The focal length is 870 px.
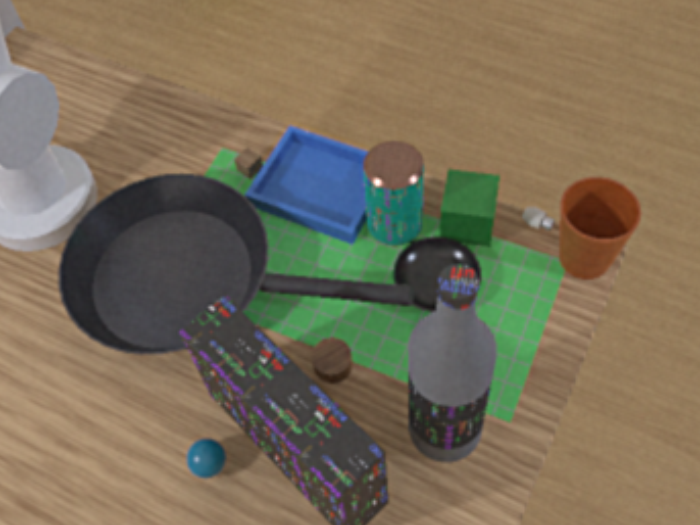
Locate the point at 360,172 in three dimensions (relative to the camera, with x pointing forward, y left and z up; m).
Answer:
(1.077, -0.013, 0.112)

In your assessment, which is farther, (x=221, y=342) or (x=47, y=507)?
(x=47, y=507)

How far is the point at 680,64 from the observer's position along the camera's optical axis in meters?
2.389

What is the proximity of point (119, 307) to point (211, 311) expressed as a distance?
22.3 centimetres

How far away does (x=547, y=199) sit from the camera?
218.1cm

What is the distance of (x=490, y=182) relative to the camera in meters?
0.987

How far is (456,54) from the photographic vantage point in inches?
96.78

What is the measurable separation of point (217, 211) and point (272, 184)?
78mm

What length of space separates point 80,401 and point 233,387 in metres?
0.255

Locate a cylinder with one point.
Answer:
(331, 360)

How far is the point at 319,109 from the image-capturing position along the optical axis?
7.808 ft

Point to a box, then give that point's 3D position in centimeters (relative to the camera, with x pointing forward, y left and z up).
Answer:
[288,417], at (75.8, 5.3, -13.5)

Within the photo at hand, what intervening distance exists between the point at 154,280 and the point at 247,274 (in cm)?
11.0

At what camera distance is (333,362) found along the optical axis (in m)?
0.922

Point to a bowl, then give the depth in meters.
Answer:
(427, 266), 1.000 meters

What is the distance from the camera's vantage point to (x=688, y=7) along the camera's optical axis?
2.502 m

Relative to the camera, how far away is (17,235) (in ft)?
3.348

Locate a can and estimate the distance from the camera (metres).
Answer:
(394,193), 0.926 metres

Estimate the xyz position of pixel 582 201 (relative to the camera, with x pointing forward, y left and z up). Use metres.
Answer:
(0.960, -0.258, 0.068)
